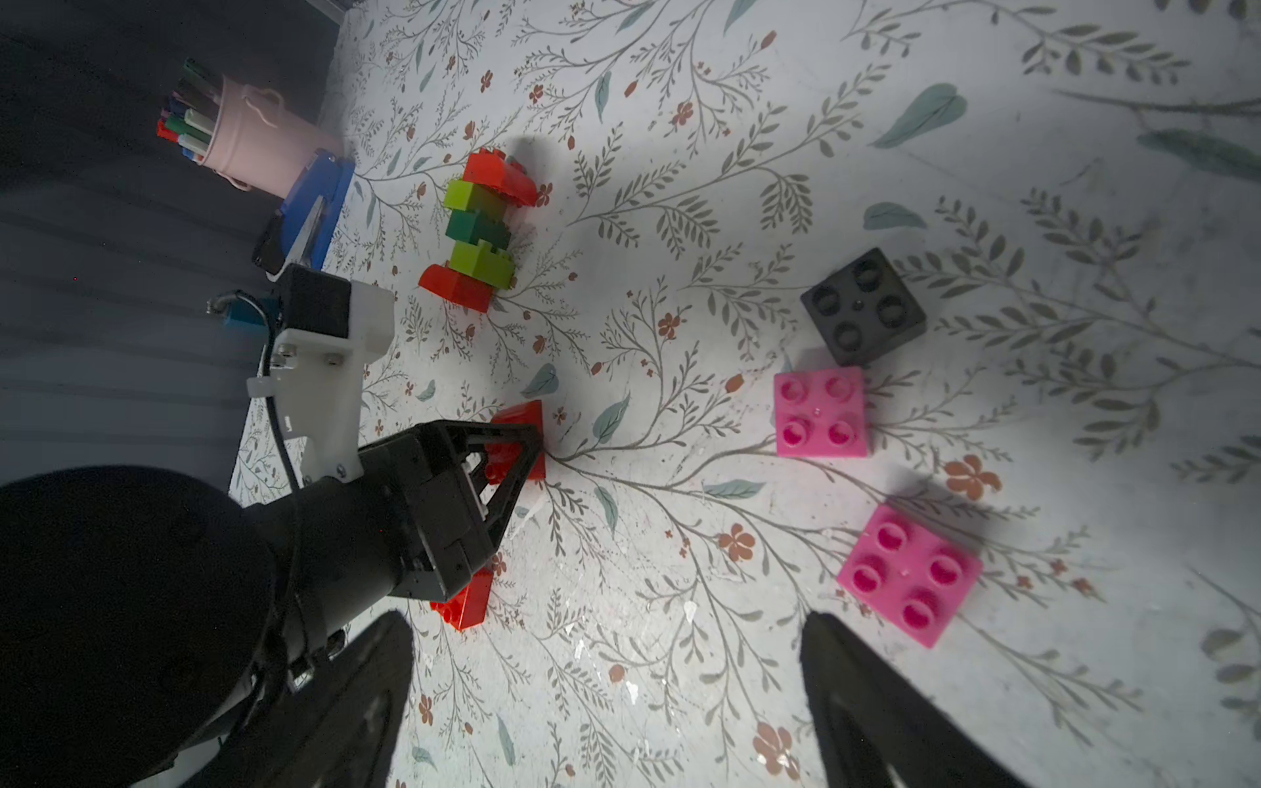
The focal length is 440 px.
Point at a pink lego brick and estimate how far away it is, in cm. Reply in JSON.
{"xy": [908, 572], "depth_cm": 14.9}
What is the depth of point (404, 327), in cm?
40.4
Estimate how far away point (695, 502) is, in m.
0.22
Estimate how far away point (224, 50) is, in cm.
55.2
